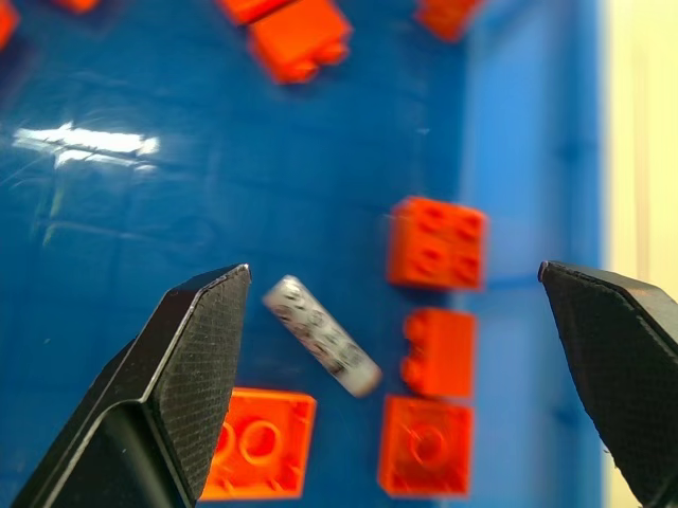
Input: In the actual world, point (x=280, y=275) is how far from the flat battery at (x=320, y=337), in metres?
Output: 0.028 meters.
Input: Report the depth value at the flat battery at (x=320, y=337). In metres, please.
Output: 0.139 meters.
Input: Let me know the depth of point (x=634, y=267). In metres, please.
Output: 0.206 meters.
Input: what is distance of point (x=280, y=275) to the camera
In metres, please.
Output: 0.151 meters.
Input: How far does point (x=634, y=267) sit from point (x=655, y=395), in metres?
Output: 0.172 meters.
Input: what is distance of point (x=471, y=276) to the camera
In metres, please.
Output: 0.151 meters.
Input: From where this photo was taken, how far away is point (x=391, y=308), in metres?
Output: 0.159 meters.
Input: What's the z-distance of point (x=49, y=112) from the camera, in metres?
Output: 0.143 meters.
